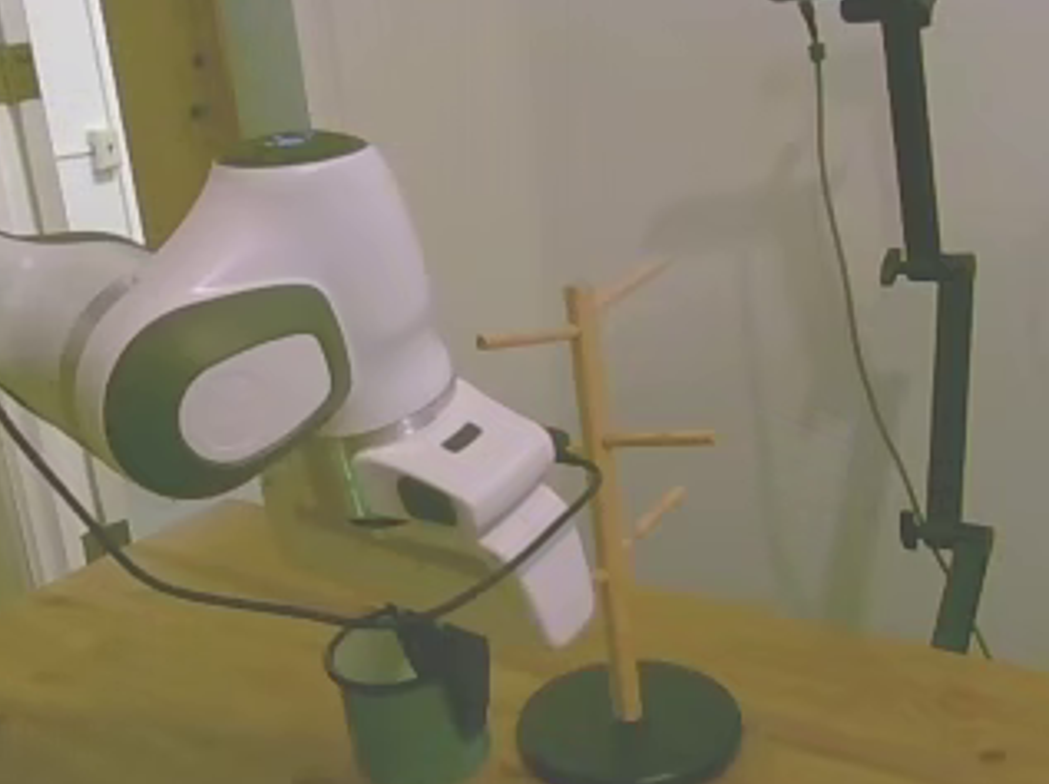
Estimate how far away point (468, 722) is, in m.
0.701
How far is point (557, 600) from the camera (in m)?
0.595
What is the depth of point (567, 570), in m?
0.599
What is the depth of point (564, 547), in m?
0.598
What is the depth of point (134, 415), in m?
0.516
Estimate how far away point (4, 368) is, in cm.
60.3
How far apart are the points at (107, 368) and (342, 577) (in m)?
0.230
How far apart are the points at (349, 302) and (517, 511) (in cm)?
12.3
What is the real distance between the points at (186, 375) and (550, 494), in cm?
18.5
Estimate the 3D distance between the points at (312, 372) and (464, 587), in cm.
14.8
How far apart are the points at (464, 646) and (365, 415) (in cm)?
15.8
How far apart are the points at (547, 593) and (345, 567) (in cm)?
14.1
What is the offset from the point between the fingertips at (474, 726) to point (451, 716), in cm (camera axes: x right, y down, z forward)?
-1.3, -0.9, -1.1
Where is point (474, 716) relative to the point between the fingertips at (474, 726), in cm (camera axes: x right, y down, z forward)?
-0.1, -1.1, -1.8
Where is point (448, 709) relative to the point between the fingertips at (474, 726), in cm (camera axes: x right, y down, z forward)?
-1.5, -1.3, -1.3
